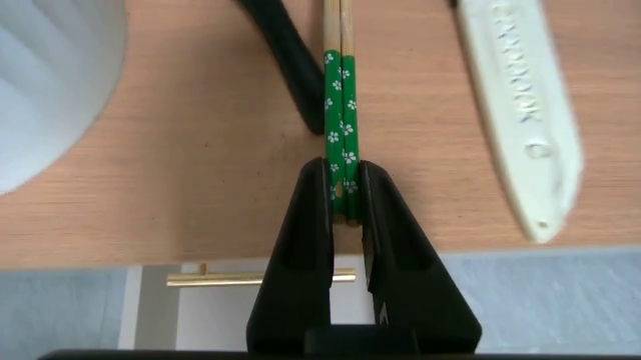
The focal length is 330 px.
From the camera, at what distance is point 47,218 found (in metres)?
0.15

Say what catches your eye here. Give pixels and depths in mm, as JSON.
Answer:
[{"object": "black utensil handle", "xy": [285, 60], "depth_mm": 172}, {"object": "cream-white utensil", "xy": [521, 100], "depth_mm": 173}]

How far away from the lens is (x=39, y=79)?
124mm

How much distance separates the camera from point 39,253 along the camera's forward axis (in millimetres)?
146

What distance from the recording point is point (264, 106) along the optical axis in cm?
17.3

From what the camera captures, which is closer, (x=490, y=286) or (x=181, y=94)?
(x=181, y=94)

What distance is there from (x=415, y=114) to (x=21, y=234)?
19.8cm

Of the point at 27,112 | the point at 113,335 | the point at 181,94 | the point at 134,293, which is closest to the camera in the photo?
the point at 27,112

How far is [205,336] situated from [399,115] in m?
0.47

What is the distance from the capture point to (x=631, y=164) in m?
0.18

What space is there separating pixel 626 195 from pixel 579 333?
0.96 meters

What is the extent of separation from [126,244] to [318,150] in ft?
0.33

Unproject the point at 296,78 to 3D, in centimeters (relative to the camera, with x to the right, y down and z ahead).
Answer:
(-1.1, -5.2, 17.0)

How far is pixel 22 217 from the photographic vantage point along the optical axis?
5.88 inches

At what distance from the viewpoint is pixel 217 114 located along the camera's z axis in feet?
0.56

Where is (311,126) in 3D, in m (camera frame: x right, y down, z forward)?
(-0.003, -0.027, 0.166)

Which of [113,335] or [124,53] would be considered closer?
[124,53]

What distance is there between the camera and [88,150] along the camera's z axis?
0.16m
